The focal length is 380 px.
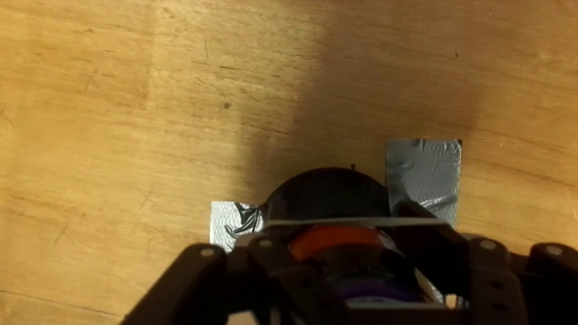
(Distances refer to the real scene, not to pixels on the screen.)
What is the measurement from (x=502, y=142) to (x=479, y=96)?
0.110ft

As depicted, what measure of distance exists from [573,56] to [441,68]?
0.081 meters

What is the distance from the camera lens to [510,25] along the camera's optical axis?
23.7cm

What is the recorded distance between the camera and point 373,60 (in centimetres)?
23.9

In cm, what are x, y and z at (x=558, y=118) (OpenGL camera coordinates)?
(17.2, 2.8, -24.6)

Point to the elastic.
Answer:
[326,221]

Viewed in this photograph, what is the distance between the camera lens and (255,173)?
248mm

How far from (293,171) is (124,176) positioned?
11.2 cm

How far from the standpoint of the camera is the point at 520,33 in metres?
0.238

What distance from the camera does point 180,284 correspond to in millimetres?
99

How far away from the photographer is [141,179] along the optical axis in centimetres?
24.7

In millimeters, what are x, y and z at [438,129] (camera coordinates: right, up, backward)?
(96, 21, -246)

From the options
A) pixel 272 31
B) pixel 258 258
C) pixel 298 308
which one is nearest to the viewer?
pixel 298 308

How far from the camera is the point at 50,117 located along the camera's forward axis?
9.45 inches

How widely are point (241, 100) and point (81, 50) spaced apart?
0.106 m

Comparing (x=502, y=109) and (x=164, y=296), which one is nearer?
(x=164, y=296)

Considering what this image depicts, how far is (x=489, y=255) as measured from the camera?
0.116 metres

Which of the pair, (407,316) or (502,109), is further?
(502,109)
